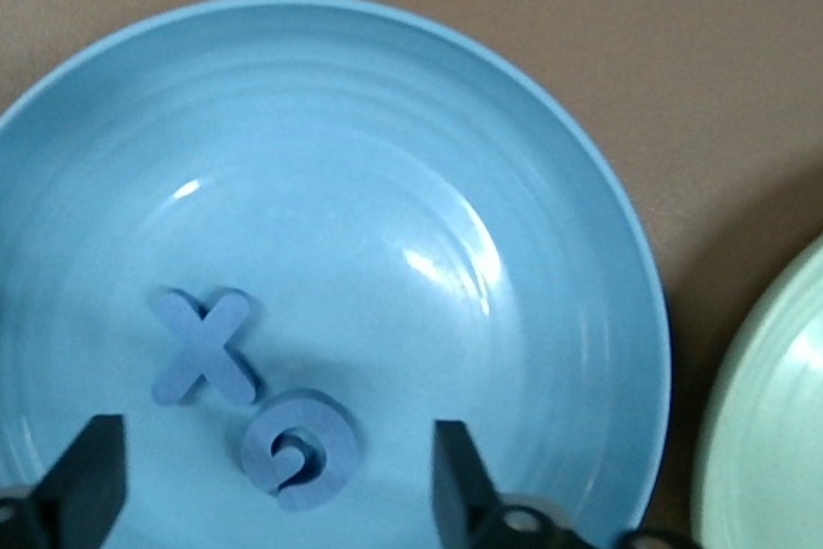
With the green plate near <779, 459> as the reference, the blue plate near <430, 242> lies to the left in the picture.
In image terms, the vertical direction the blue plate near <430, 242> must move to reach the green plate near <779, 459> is down.
